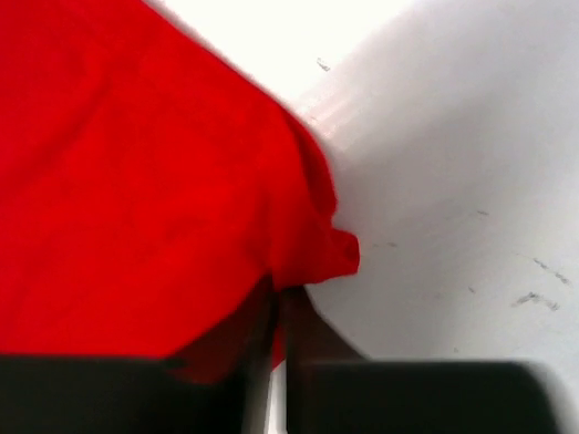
- the surface at (131, 267) depth (from camera): 6.1 inches
- the surface at (507, 135) depth (from camera): 4.9 inches
- the surface at (271, 200) depth (from camera): 5.3 inches
- the surface at (388, 351) depth (from camera): 6.2 inches
- the surface at (524, 272) depth (from camera): 5.5 inches
- the surface at (485, 237) depth (from camera): 5.4 inches
- depth to the surface at (202, 138): 5.2 inches
